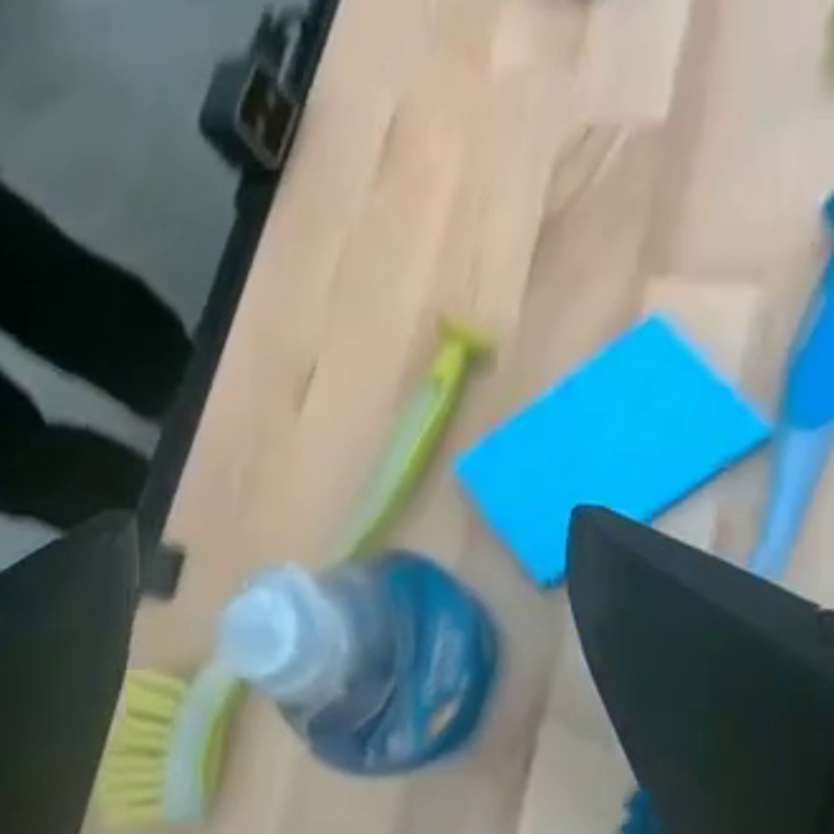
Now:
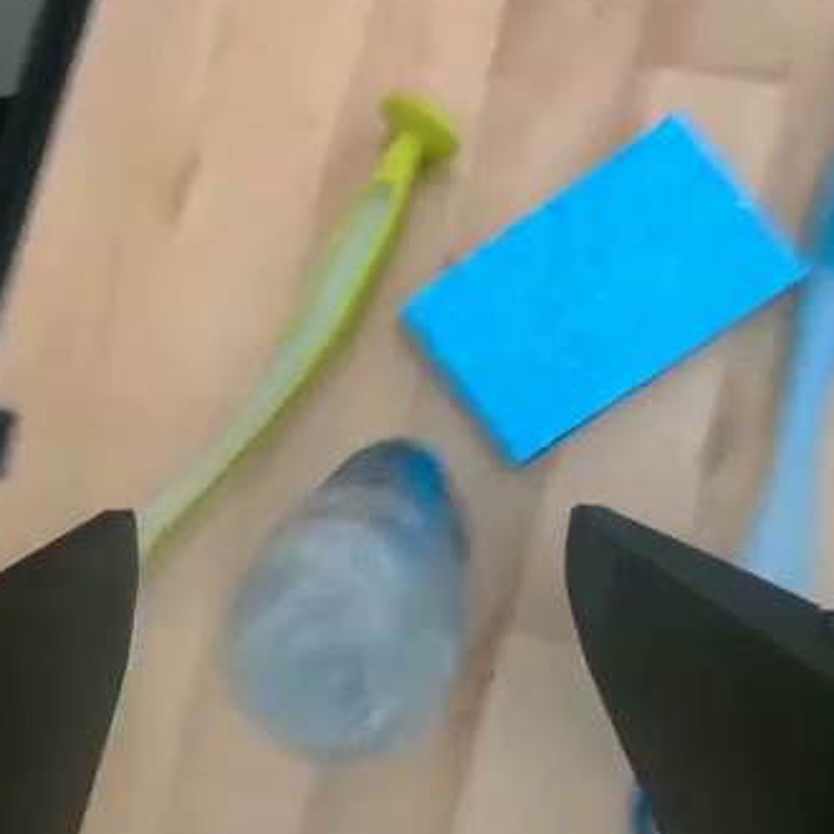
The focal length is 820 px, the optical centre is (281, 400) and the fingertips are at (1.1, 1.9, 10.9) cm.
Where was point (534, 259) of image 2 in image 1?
[553, 425]
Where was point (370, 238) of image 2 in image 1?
[425, 416]
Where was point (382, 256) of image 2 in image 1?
[438, 429]
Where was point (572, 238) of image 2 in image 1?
[580, 408]
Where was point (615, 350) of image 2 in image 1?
[617, 490]
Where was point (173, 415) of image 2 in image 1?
[292, 550]
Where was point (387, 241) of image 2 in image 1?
[441, 418]
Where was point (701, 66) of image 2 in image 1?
[686, 275]
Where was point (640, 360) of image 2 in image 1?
[635, 502]
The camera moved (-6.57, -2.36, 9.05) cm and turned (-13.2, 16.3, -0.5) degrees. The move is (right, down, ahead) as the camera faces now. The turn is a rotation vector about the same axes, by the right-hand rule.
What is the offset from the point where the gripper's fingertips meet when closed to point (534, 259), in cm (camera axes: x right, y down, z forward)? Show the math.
Same point in image 1: (553, 425)
Lens distortion: small
Without the rotation = (553, 425) rotated by (13.2, -16.3, 0.5) degrees = (313, 238)
Disparity in x = 313 - 534 = -221 px
Pixels from centre = 313 - 281 = 32 px
Depth = (focal length * move right - pixels from centre * move ahead) / disparity = (820 * (-6.57) - 32 * 9.05) / (-221) = (-5387.4 - 289.6) / (-221) = -5677 / (-221) = 25.7 cm
Right of the camera = (x - centre x) * depth / focal length = (534 - 281) * 25.7 / 820 = 7.9 cm
Down from the camera = (y - centre y) * depth / focal length = (259 - 400) * 25.7 / 820 = -4.4 cm
Offset = (right, down, depth) - fingertips = (7.9, -4.4, 25.7) - (1.1, 1.9, 10.9) = (6.8, -6.3, 14.8) cm
Between the fingers? no
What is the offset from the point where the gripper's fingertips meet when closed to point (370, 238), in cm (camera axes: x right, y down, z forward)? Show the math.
Same point in image 1: (425, 416)
Lens distortion: small
Without the rotation = (425, 416) rotated by (13.2, -16.3, 0.5) degrees = (190, 224)
Disparity in x = 190 - 370 = -180 px
Pixels from centre = 190 - 281 = -91 px
Depth = (focal length * move right - pixels from centre * move ahead) / disparity = (820 * (-6.57) - (-91) * 9.05) / (-180) = (-5387.4 - (-823.55)) / (-180) = -4563.85 / (-180) = 25.4 cm
Right of the camera = (x - centre x) * depth / focal length = (370 - 281) * 25.4 / 820 = 2.8 cm
Down from the camera = (y - centre y) * depth / focal length = (238 - 400) * 25.4 / 820 = -5.0 cm
Offset = (right, down, depth) - fingertips = (2.8, -5.0, 25.4) - (1.1, 1.9, 10.9) = (1.7, -6.9, 14.5) cm
Between the fingers? no
